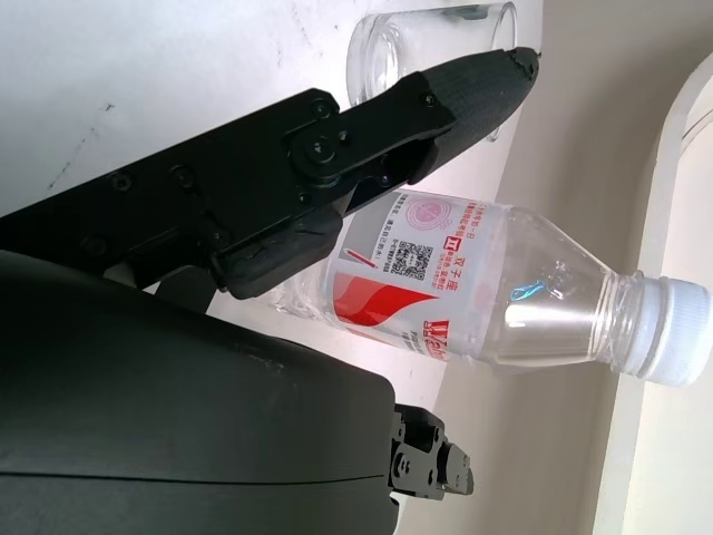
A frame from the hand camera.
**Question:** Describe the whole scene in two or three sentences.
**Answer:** A black robotic gripper reaches in from the left over a pale surface. Near its jaws is a clear plastic item with a white cap and a red, white and grey printed wrap, and a clear glass is partly hidden behind the upper jaw. A rounded white rim or edge shows at the right.

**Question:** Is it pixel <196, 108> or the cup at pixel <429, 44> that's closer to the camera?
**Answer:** pixel <196, 108>

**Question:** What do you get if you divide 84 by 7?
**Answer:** Dividing 84 by 7 gives 12.

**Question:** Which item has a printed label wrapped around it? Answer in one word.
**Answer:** Bottle

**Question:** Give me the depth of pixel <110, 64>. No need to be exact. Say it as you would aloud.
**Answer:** fourteen centimetres

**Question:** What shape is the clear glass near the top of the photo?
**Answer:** Cylindrical

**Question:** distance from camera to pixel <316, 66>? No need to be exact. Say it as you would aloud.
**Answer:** twenty-three centimetres

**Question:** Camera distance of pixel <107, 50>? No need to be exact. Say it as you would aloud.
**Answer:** thirteen centimetres

